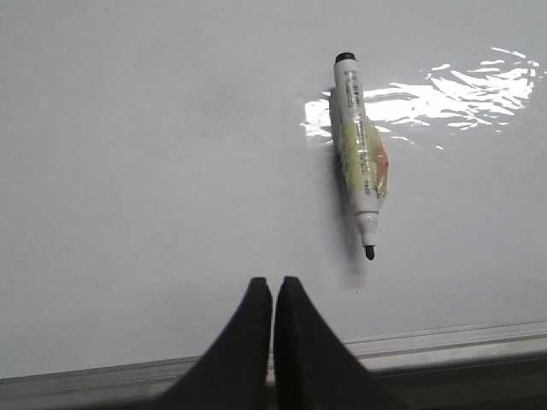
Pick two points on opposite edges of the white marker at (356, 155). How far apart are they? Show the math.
Real span ≈ 3.0 cm
Edge pixels: (337, 161), (384, 149)
Span in the image = sqrt((384 - 337)^2 + (161 - 149)^2) = 49 px
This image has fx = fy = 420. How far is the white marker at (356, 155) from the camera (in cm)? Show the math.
Depth = focal length * real span / span in the image = 420 * 3.0 / 49 = 25.7 cm
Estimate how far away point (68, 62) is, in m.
0.30
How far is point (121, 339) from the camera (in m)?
0.24
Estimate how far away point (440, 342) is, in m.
0.23
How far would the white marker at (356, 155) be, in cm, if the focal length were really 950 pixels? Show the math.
Depth = focal length * real span / span in the image = 950 * 3.0 / 49 = 58.2 cm
